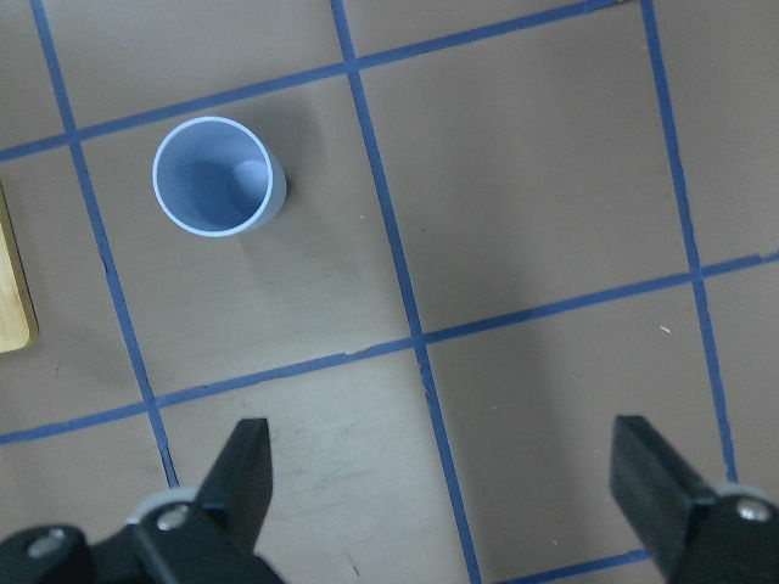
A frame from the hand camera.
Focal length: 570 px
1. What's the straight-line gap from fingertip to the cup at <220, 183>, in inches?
Approximately 15 inches.
